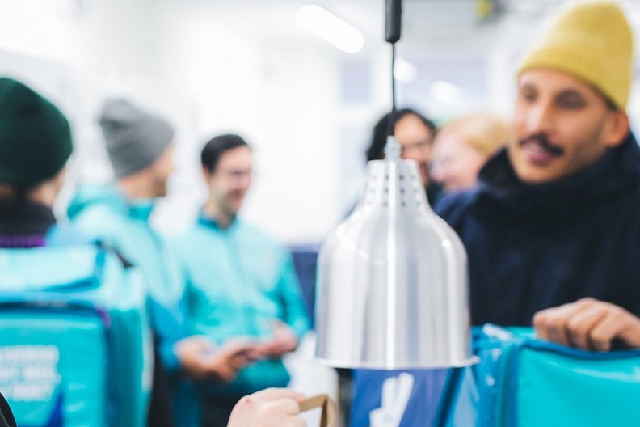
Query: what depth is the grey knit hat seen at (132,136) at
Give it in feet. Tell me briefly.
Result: Looks like 13.7 ft.
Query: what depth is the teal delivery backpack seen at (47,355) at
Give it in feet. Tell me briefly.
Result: Looks like 9.2 ft.
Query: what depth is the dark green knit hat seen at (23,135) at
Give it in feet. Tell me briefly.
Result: Looks like 10.3 ft.
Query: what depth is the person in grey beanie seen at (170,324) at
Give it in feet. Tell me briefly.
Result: Looks like 12.3 ft.
